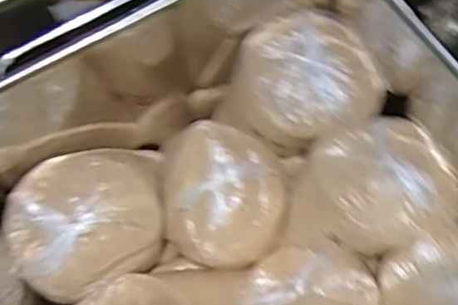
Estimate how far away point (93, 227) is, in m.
0.978
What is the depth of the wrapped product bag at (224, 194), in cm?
107.9
